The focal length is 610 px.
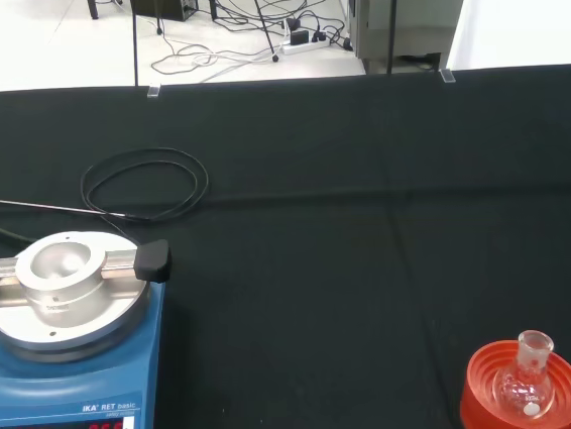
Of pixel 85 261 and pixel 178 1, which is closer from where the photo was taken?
pixel 85 261

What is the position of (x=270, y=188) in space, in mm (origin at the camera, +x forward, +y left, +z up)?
(829, 20, 35)

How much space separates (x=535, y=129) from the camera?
3.038 feet

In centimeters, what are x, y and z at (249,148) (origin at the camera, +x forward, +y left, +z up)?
(90.5, 5.3, 9.6)

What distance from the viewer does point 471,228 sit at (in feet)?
2.472

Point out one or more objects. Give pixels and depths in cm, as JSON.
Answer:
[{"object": "flask", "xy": [526, 382], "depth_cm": 50.8}]

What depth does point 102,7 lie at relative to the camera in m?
3.212

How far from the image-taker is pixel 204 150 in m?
0.902

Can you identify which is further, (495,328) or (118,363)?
(495,328)

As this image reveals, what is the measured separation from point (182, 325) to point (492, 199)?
42.8 cm

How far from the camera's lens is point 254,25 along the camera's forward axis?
3025 millimetres

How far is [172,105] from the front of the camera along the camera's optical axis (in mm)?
1010

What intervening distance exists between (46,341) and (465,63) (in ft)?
5.229

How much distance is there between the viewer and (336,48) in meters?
2.819

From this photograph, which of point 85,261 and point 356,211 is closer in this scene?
point 85,261

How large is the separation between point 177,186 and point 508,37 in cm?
116.2

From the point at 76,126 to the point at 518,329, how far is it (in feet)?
2.294

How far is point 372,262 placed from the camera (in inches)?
27.97
